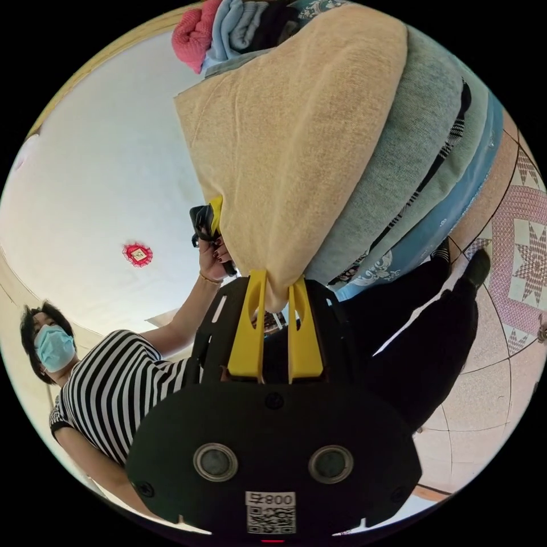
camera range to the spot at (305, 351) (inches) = 2.7
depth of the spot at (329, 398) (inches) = 1.8
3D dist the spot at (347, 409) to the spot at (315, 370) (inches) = 0.9
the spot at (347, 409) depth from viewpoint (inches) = 1.6
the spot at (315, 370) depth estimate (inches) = 2.4
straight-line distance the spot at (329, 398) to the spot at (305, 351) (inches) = 1.0
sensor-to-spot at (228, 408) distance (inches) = 1.6
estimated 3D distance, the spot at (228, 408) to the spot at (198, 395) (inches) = 0.5
